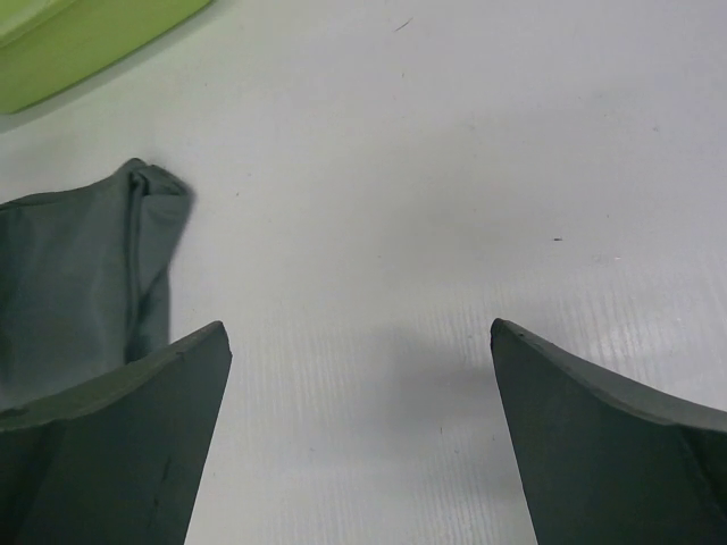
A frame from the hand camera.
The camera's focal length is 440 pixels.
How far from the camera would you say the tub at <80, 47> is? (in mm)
356
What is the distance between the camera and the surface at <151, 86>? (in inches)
15
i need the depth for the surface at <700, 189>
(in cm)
22
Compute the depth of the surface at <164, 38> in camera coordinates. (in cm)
38
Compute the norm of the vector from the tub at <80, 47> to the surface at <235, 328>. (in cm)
27
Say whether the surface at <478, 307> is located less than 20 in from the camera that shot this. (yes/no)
yes
